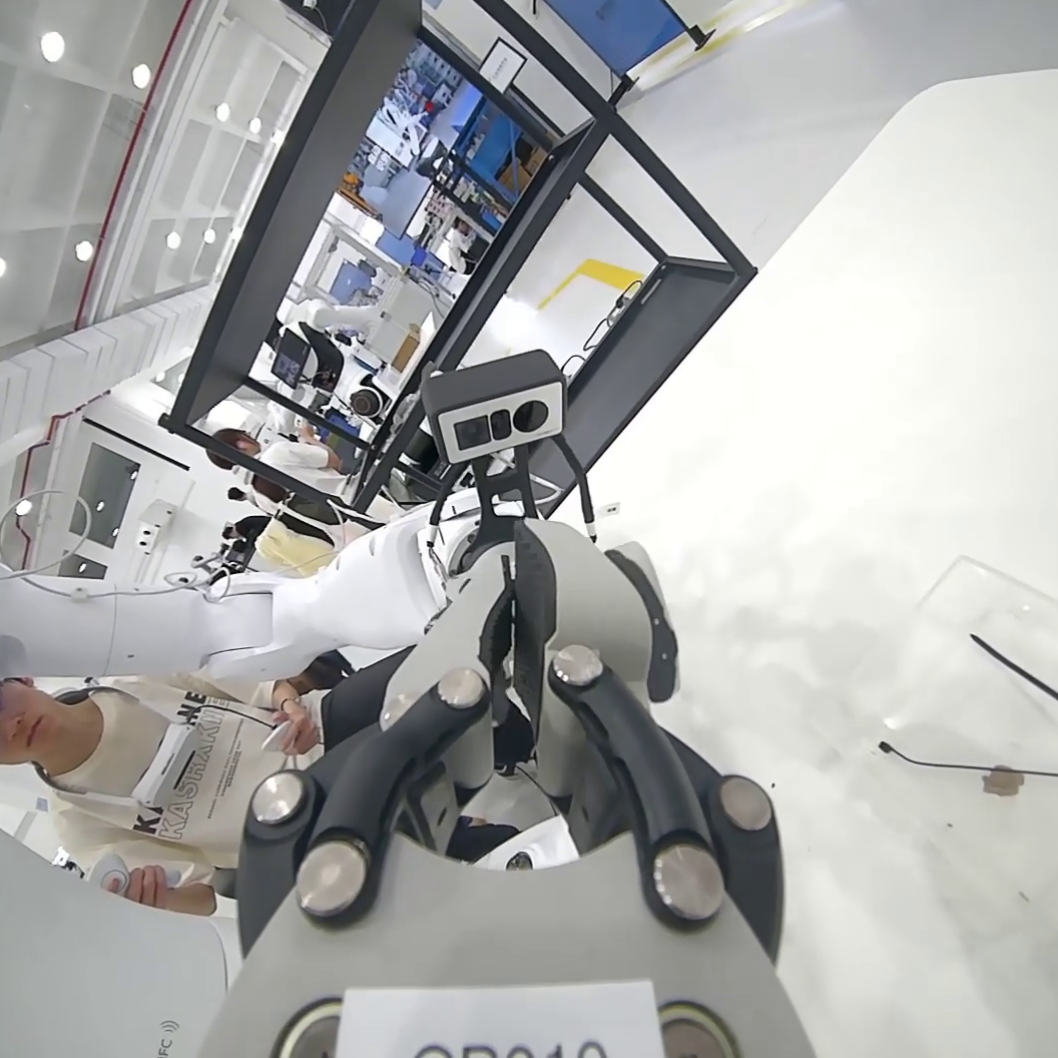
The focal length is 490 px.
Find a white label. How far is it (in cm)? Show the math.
Position in the image: (558, 1019)
Opposite edges: (343, 1019), (657, 1019)
Apparent span = 657 - 343 = 314 px
Physical span ~ 3.2 cm
Distance from the camera = focal length * physical span / apparent span = 490 * 3.2 / 314 = 5.0 cm
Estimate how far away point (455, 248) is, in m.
3.610
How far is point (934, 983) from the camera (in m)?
0.165
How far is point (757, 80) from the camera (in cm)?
200.4
